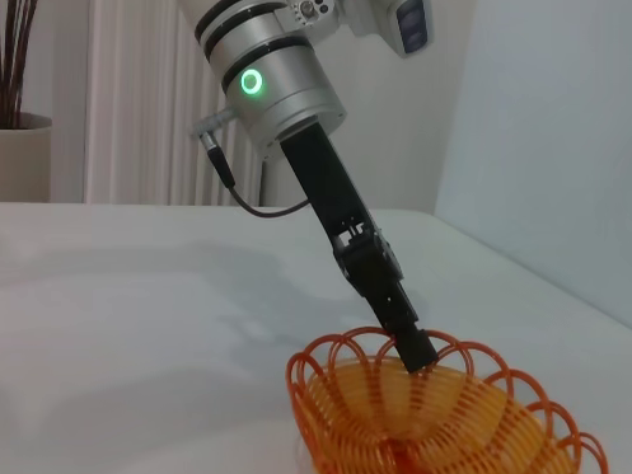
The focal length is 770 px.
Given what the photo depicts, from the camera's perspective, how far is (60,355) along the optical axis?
45.5cm

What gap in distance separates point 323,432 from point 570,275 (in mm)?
385

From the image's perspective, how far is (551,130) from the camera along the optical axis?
722mm

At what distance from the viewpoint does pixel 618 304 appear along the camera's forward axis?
639 mm

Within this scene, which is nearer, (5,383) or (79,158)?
(5,383)

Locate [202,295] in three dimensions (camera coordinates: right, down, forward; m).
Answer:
(-0.083, 0.043, 0.568)

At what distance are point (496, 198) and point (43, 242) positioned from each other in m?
0.443

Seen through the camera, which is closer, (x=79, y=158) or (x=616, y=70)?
(x=616, y=70)

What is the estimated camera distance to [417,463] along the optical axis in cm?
38.6

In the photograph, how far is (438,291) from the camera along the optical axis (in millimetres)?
638

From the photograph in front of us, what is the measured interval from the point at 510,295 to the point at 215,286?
249 millimetres

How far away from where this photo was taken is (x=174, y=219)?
0.751 metres

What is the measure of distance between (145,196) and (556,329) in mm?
1441

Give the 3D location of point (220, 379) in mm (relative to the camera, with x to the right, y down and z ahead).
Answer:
(-55, 82, 447)

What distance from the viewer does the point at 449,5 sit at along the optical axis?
1187mm

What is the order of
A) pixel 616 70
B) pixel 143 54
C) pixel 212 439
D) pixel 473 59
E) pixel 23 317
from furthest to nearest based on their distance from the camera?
1. pixel 143 54
2. pixel 473 59
3. pixel 616 70
4. pixel 23 317
5. pixel 212 439

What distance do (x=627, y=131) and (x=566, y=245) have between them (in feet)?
0.391

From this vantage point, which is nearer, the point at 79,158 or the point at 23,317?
the point at 23,317

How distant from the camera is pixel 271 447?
38.5 cm

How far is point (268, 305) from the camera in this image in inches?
22.16

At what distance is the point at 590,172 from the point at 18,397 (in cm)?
49.5

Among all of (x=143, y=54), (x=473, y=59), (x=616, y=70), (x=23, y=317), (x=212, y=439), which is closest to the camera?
(x=212, y=439)

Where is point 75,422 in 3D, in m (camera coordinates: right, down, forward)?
(-0.119, 0.092, 0.389)
